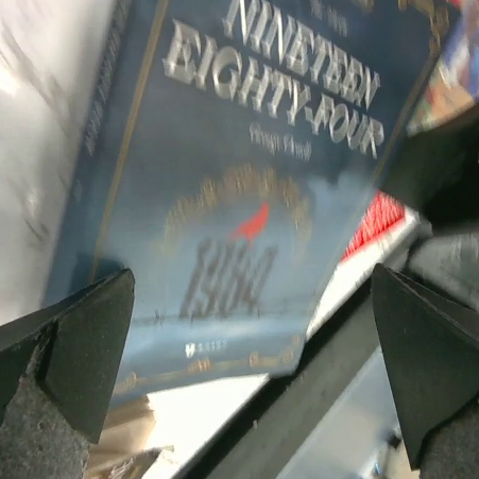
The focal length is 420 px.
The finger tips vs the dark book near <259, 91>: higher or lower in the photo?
lower
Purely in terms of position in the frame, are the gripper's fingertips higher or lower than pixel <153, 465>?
higher
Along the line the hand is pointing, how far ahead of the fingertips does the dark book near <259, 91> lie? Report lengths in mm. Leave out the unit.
57
